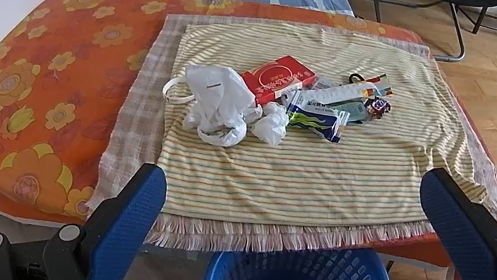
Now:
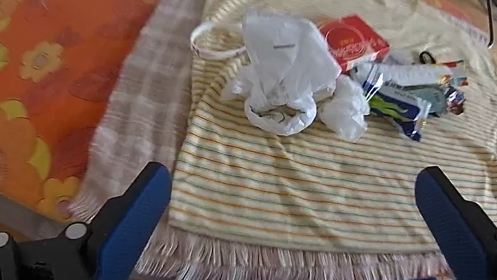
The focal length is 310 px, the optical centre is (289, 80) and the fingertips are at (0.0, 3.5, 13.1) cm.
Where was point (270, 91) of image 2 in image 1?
[211, 117]
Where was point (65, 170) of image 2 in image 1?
[82, 183]
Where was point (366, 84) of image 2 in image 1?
[290, 106]
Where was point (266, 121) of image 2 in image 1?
[211, 138]
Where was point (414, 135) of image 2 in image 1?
[334, 138]
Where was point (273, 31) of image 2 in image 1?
[204, 77]
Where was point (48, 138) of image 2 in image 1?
[70, 165]
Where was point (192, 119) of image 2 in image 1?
[164, 142]
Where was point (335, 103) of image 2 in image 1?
[261, 121]
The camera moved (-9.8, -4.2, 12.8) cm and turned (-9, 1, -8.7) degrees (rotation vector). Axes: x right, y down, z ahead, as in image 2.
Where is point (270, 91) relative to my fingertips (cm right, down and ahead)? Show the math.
Match in image 1: (211, 117)
Lens distortion: small
With the camera's turn undone = (211, 117) rotated by (9, -1, 8.7) degrees = (204, 56)
Parallax in x = 204 - 270 = -66 px
Pixels from centre = 204 - 289 = -85 px
Depth = (focal length * move right - pixels from centre * move ahead) / parallax = (310 * (-9.8) - (-85) * 12.8) / (-66) = (-3038 - (-1088)) / (-66) = -1950 / (-66) = 29.5 cm
Right of the camera = (x - centre x) * depth / focal length = (270 - 289) * 29.5 / 310 = -1.8 cm
Down from the camera = (y - centre y) * depth / focal length = (91 - 80) * 29.5 / 310 = 1.0 cm
From the fingertips = (right, down, depth) - fingertips = (-1.8, 1.0, 29.5) - (0.0, 3.5, 13.1) = (-1.8, -2.5, 16.4) cm
Is that point where the fingertips would close? no
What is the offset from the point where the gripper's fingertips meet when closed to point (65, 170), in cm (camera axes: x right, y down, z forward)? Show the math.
Match in image 1: (82, 183)
Lens distortion: large, but it has little effect on this depth
With the camera's turn undone = (82, 183) rotated by (9, -1, 8.7) degrees = (71, 101)
Parallax in y = 101 - 170 = -69 px
Pixels from centre = 101 - 80 = 21 px
Depth = (focal length * move down - pixels from centre * move ahead) / parallax = (310 * (-4.2) - 21 * 12.8) / (-69) = (-1302 - 268.8) / (-69) = -1570.8 / (-69) = 22.8 cm
Right of the camera: about -21.4 cm
Down from the camera: about 8.6 cm
From the fingertips = (right, down, depth) - fingertips = (-21.4, 8.6, 22.8) - (0.0, 3.5, 13.1) = (-21.4, 5.1, 9.7) cm
Is that point where the fingertips would close? no
